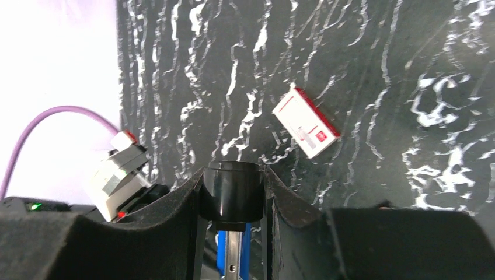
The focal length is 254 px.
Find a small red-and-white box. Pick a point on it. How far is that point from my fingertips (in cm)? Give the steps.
Where the fingertips would meet: pixel (234, 172), depth ≈ 14.9 cm
Small red-and-white box: pixel (305, 122), depth ≈ 26.5 cm
Forward = object depth − fingertip depth = 26.5 − 14.9 = 11.6 cm
Right of the fingertips ≈ 6.8 cm
Down from the fingertips ≈ -3.8 cm
Distance = √(forward² + right² + down²) = √(11.6² + 6.8² + (-3.8)²) = 14.0 cm
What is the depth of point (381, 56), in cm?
22.0
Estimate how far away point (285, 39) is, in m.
0.278
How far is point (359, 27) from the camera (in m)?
0.227
